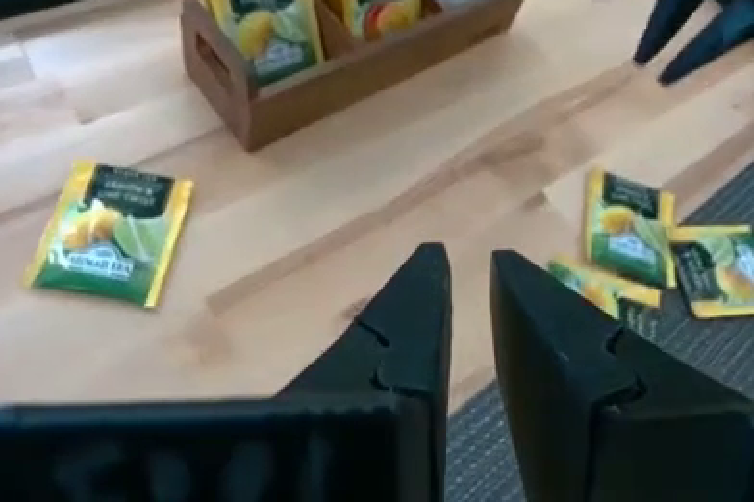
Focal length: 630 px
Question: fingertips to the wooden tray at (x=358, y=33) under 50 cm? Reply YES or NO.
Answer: YES

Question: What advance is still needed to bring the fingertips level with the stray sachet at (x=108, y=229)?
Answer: About 20 cm along the axis.

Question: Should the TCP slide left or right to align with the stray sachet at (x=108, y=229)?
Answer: Confirmed: left.

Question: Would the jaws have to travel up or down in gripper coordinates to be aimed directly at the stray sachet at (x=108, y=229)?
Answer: The gripper should go down.

